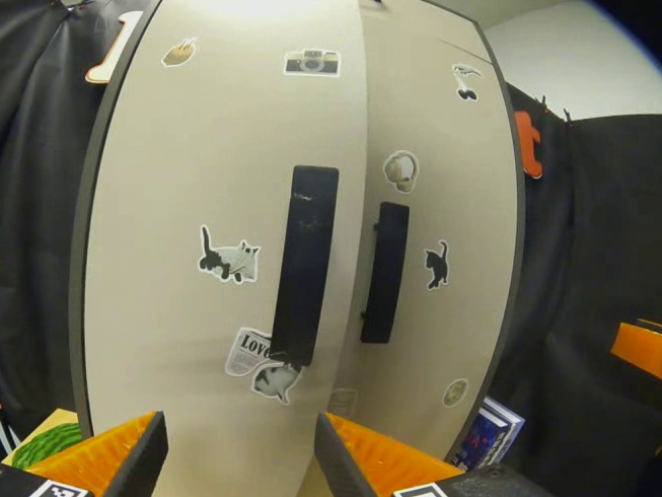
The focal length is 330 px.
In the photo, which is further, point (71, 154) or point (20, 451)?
point (71, 154)

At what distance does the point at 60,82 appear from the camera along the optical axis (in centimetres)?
47.8

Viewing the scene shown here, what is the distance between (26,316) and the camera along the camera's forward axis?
1.494 ft

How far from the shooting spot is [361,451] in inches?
3.86

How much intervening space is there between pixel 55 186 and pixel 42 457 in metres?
0.618

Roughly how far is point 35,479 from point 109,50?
886 millimetres

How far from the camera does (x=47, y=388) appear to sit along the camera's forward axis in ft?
1.564

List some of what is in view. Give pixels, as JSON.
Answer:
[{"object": "dark vertical handle", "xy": [304, 263]}, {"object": "blue book", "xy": [490, 433]}, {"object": "small black cat sticker", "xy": [436, 264]}]

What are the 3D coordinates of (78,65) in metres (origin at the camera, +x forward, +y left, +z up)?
(0.490, 0.559, 0.548)

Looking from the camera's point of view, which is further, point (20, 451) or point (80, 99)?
point (80, 99)

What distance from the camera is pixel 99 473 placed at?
2.22 inches

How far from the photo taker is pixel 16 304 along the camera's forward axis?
1.441 feet

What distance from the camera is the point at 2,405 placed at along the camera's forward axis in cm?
37.9

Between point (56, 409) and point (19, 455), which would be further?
point (56, 409)

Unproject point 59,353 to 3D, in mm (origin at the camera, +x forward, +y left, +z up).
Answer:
(496, 593, -263)

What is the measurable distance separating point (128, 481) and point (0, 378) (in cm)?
80.2

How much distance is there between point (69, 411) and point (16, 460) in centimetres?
32.7

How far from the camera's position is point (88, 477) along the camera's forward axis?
52 millimetres
